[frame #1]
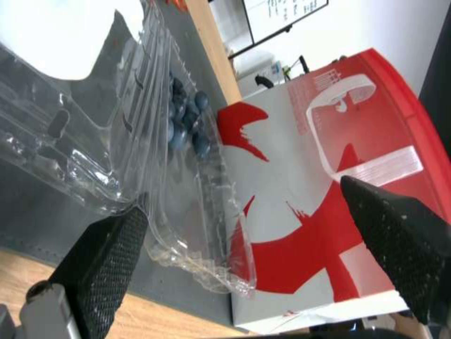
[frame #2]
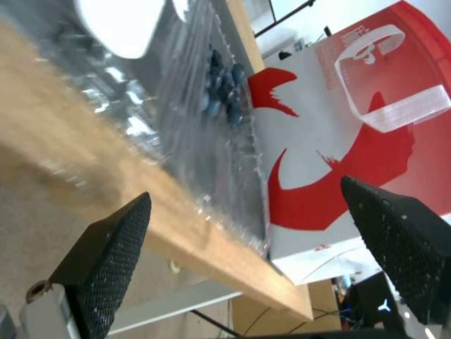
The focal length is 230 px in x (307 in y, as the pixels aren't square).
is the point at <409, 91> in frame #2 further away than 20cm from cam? Yes
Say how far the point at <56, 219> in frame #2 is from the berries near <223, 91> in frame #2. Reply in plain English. Going straight from the point at <56, 219> in frame #2 to the berries near <223, 91> in frame #2 covers 83.4cm.
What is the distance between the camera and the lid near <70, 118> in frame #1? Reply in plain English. From where the picture was taken, the lid near <70, 118> in frame #1 is about 13.7cm away.
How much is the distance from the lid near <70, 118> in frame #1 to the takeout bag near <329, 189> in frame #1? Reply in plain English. The vector from the lid near <70, 118> in frame #1 to the takeout bag near <329, 189> in frame #1 has a length of 28.4cm.
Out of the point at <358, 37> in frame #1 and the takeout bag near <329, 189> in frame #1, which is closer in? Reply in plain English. Of the point at <358, 37> in frame #1 and the takeout bag near <329, 189> in frame #1, the camera is closer to the takeout bag near <329, 189> in frame #1.
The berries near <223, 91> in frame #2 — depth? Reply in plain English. The image puts the berries near <223, 91> in frame #2 at a depth of 25.8cm.
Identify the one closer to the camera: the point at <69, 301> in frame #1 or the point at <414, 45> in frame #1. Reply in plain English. Between the point at <414, 45> in frame #1 and the point at <69, 301> in frame #1, the nearer to the camera turns out to be the point at <69, 301> in frame #1.
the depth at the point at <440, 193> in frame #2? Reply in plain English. The z-distance from the camera to the point at <440, 193> in frame #2 is 26.3cm.
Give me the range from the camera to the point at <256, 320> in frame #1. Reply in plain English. The camera is separated from the point at <256, 320> in frame #1 by 28.9cm.
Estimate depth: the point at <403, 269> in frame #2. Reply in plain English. The point at <403, 269> in frame #2 lies at roughly 8.0cm from the camera.
